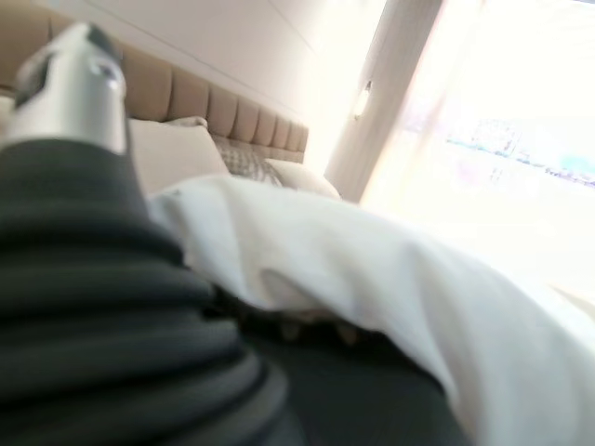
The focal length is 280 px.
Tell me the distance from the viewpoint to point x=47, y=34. Approx. 26.1 in.
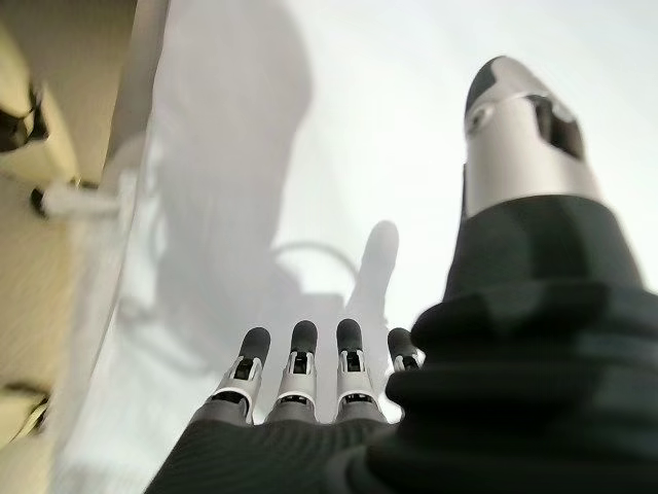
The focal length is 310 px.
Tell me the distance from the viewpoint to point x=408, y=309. Approx. 7.9 in.
